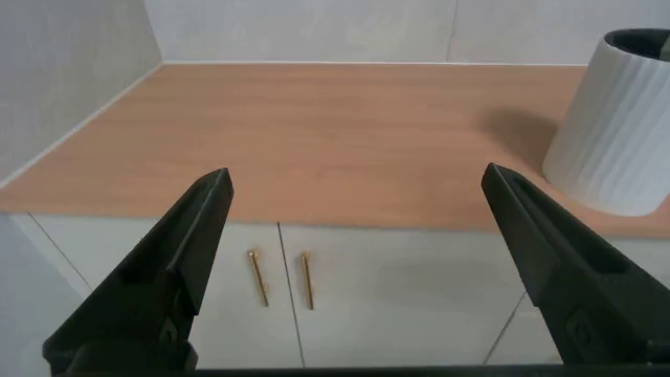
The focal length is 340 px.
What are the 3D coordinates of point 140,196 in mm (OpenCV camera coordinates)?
(-284, 5, 500)

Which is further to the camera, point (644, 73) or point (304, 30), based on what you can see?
point (304, 30)

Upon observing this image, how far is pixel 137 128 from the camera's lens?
0.663m

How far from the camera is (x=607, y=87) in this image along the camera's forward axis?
1.268ft

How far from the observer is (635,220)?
44.3cm

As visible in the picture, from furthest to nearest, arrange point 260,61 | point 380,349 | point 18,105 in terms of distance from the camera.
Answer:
1. point 260,61
2. point 380,349
3. point 18,105

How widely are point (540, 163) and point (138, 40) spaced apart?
930mm

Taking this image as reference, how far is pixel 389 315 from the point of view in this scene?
2.158 ft

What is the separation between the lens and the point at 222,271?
59.8 cm

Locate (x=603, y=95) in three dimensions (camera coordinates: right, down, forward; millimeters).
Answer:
(320, -115, 392)

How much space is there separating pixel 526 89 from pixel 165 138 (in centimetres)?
78.8

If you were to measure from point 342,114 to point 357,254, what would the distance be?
1.003 ft

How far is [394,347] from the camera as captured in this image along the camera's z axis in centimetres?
76.2

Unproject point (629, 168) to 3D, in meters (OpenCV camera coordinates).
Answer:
(0.362, -0.031, 0.404)

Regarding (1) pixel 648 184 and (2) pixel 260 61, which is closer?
(1) pixel 648 184

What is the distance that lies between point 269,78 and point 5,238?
2.013 ft

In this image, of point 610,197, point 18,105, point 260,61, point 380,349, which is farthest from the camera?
point 260,61

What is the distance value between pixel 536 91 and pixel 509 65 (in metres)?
0.178

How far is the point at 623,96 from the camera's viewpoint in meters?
0.375

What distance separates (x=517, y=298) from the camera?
58.2 centimetres

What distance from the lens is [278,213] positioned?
46.4cm

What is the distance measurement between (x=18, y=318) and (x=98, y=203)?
0.297 meters

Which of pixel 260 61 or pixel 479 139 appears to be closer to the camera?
pixel 479 139
